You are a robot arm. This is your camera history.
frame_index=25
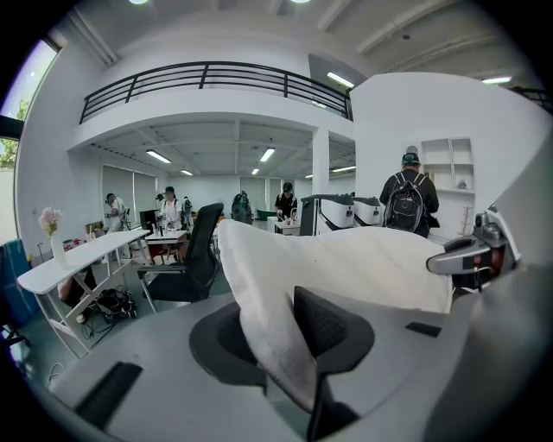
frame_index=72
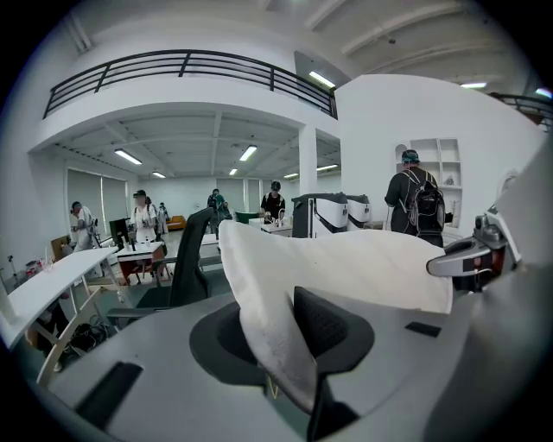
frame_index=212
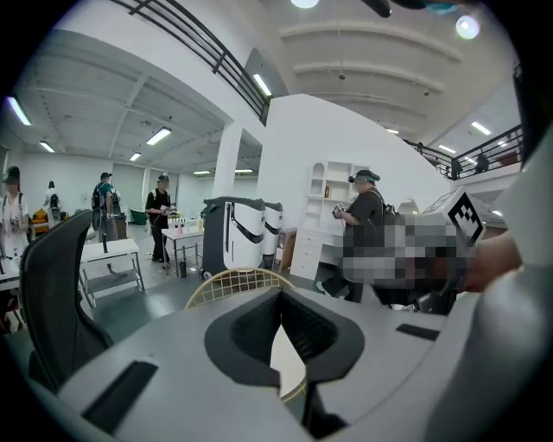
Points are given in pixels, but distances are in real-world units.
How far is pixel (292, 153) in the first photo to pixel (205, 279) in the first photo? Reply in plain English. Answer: Straight-line distance, pixel (292, 153) in the first photo to pixel (205, 279) in the first photo: 4.48 m.
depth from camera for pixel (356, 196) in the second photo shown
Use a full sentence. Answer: Seen from the camera, pixel (356, 196) in the second photo shown lies at a depth of 1.85 m.
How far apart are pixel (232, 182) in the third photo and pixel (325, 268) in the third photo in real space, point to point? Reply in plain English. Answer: Straight-line distance, pixel (232, 182) in the third photo to pixel (325, 268) in the third photo: 2.23 m.
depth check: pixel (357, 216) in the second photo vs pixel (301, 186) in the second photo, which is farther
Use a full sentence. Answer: Given pixel (357, 216) in the second photo and pixel (301, 186) in the second photo, the farther one from the lens is pixel (301, 186) in the second photo.
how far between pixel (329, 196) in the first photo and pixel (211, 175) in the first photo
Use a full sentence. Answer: distance from pixel (329, 196) in the first photo to pixel (211, 175) in the first photo is roughly 5.56 m
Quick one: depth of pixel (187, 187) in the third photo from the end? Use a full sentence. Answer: The distance from the camera to pixel (187, 187) in the third photo from the end is 5.09 m.
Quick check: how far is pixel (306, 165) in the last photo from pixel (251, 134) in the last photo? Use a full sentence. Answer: Between pixel (306, 165) in the last photo and pixel (251, 134) in the last photo, the distance is 1.23 m.
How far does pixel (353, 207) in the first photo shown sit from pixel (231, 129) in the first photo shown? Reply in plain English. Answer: Straight-line distance, pixel (231, 129) in the first photo shown to pixel (353, 207) in the first photo shown: 2.99 m.
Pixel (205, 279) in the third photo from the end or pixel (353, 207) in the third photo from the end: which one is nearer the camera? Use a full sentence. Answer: Out of pixel (205, 279) in the third photo from the end and pixel (353, 207) in the third photo from the end, closest to the camera is pixel (205, 279) in the third photo from the end.
